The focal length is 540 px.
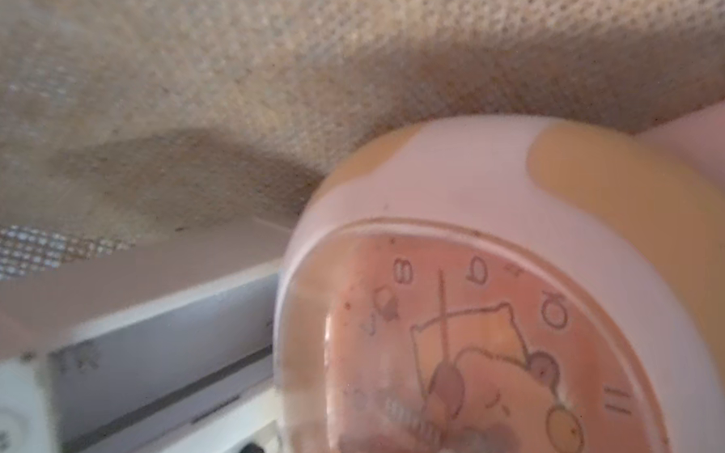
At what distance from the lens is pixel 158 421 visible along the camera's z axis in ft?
0.367

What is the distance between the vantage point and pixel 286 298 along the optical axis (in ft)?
0.346

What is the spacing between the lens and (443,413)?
0.289 feet

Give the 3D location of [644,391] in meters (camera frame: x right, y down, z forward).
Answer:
(0.035, 0.020, 0.062)

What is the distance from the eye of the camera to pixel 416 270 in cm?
8.6

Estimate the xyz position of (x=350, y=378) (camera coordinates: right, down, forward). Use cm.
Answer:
(-0.1, 2.5, 10.2)

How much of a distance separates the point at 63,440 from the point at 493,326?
71mm

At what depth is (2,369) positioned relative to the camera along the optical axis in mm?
94

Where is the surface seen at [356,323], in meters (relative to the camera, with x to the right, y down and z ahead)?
(0.000, 0.016, 0.099)

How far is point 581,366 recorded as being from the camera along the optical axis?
2.70 inches

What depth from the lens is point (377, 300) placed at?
94 millimetres

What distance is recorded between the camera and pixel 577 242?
6.7cm

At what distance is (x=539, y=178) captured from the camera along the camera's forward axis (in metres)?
0.072
